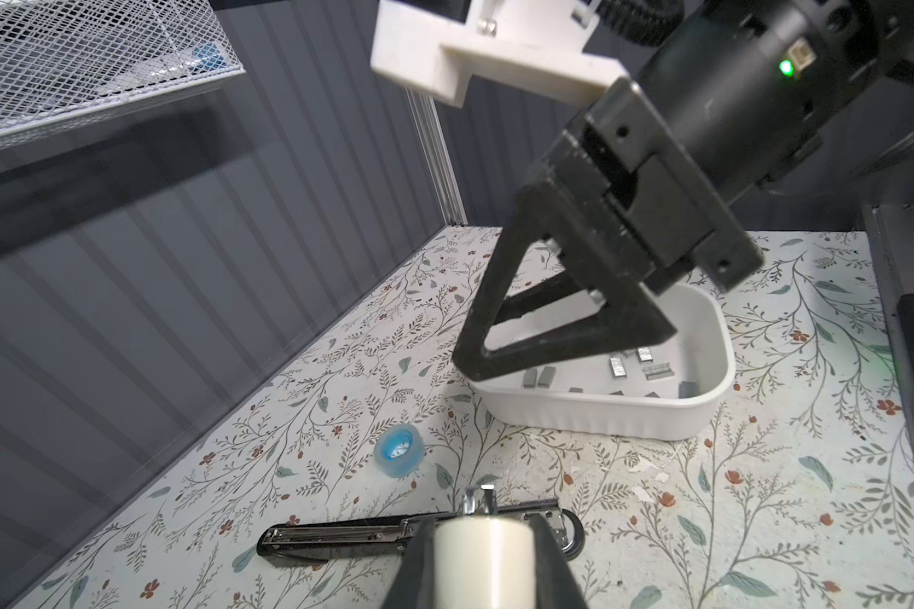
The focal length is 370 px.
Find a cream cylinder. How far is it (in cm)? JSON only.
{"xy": [485, 548], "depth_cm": 7.1}
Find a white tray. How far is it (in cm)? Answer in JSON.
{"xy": [595, 411], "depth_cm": 33.2}
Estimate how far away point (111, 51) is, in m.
0.338
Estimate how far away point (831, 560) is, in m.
0.247
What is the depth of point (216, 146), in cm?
51.1
